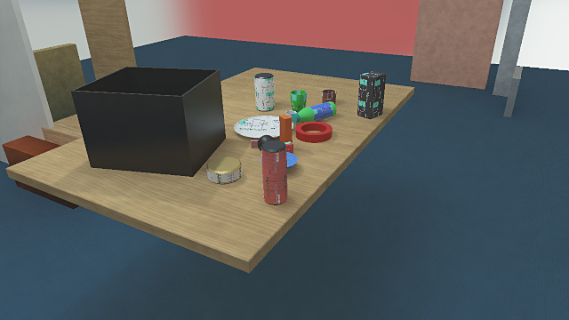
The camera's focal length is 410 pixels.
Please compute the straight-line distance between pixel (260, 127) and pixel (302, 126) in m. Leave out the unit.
0.14
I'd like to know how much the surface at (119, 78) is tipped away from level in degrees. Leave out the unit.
90
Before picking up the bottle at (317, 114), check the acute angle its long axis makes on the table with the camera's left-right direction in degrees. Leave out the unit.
33
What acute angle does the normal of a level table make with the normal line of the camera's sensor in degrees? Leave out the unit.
63
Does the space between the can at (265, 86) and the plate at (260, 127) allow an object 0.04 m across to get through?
yes
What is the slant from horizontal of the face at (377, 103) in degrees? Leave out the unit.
90
